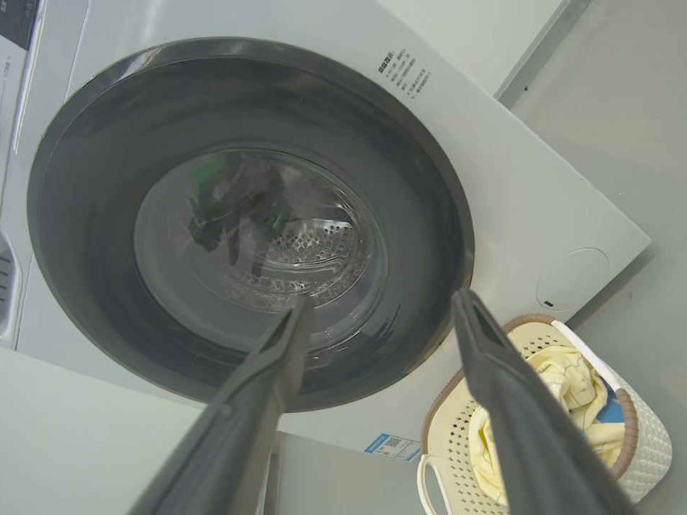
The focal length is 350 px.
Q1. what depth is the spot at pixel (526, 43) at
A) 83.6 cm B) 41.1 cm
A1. A

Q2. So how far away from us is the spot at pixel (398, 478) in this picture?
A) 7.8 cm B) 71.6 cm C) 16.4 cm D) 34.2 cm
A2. B

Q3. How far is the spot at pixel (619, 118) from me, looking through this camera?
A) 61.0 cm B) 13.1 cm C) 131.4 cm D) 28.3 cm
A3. A

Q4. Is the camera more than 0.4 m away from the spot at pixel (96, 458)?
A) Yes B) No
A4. A

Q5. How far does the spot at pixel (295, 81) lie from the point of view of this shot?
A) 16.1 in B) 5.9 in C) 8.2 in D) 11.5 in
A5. D

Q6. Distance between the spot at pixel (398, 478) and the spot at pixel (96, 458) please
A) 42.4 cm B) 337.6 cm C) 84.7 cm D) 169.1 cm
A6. C

